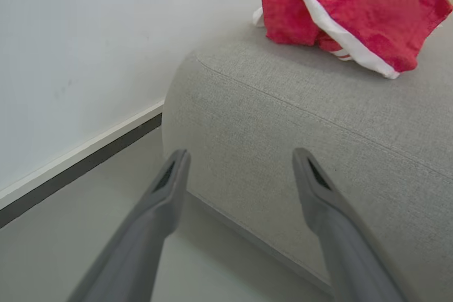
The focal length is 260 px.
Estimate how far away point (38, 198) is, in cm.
48.0
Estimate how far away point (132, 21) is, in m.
0.498
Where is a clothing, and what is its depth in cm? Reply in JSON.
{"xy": [360, 4], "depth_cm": 28.1}
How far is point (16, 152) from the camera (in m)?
0.413
